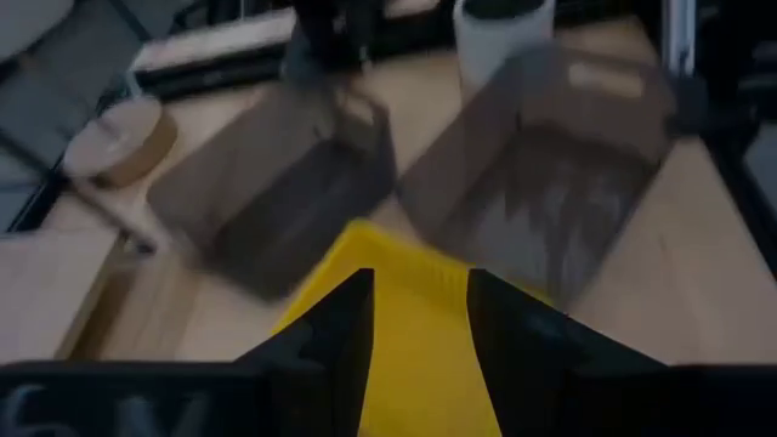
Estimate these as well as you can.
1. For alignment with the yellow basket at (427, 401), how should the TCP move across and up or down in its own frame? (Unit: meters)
Right: 0.014 m, then down: 0.152 m
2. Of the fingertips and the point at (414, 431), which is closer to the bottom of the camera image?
The point at (414, 431)
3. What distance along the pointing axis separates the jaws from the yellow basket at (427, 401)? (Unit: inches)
Approx. 4.5 in
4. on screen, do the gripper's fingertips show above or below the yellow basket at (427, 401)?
Above
